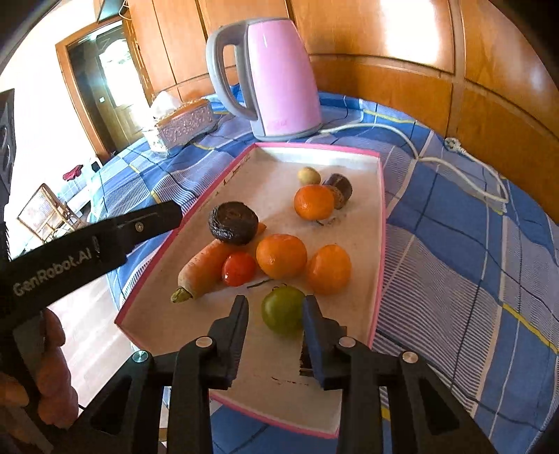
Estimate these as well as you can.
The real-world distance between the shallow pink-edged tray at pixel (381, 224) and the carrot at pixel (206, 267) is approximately 6.0 inches.
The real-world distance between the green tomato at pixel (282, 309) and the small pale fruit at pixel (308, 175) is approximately 6.5 inches.
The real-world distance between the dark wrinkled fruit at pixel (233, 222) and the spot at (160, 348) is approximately 5.0 inches.
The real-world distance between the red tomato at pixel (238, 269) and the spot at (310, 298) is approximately 3.0 inches.
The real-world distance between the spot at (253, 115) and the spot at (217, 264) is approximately 11.3 inches.
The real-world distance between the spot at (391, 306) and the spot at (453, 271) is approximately 3.4 inches.
